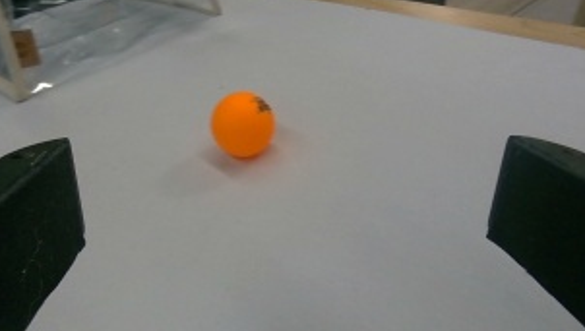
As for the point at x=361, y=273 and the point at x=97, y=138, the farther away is the point at x=97, y=138.
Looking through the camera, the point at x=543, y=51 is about 0.36 metres away.
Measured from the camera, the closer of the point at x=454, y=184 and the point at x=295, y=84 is the point at x=454, y=184.
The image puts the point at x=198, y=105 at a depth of 0.33 metres.
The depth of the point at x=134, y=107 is 0.33 metres.
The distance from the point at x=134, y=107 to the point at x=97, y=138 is 0.05 metres.
